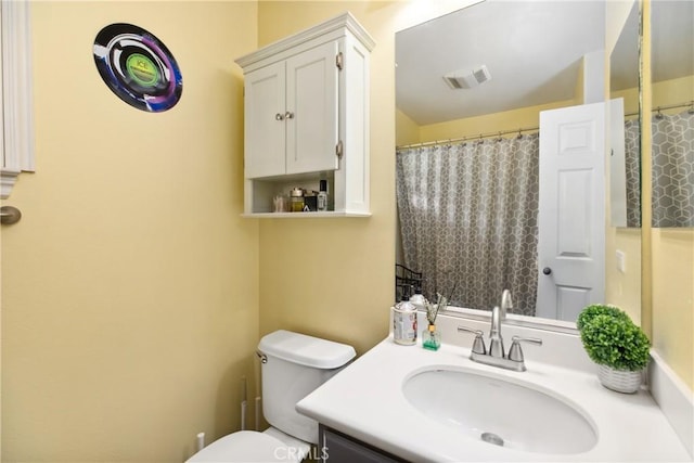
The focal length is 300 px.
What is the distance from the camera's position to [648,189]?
794 millimetres

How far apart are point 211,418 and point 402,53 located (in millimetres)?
1800

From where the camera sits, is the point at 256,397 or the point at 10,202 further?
the point at 256,397

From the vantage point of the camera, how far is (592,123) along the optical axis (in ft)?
2.96

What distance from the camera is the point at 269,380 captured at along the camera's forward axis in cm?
128

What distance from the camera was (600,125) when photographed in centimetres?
90

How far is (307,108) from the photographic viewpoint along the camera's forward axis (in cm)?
118

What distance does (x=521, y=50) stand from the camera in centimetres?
101

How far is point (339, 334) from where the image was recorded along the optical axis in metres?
1.35

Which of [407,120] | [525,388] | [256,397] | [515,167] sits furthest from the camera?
[256,397]

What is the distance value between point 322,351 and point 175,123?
1.11m

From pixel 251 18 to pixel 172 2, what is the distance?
17.1 inches

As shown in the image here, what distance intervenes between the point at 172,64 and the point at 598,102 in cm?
153

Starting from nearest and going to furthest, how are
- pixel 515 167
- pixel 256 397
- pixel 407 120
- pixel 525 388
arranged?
pixel 525 388 < pixel 515 167 < pixel 407 120 < pixel 256 397

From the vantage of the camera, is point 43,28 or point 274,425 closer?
point 43,28

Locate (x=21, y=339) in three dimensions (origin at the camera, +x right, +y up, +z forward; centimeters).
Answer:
(-97, -32, 89)

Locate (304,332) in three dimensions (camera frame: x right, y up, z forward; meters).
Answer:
(-0.21, -0.49, 1.46)

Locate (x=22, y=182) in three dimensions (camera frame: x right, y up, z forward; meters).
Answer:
(-0.96, 0.14, 0.88)

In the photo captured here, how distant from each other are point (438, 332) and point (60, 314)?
1.26 meters

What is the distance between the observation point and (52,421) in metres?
0.95

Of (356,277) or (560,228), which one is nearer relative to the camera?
(560,228)

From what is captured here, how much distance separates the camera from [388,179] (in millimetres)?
1220

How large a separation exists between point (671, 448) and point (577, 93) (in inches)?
35.9
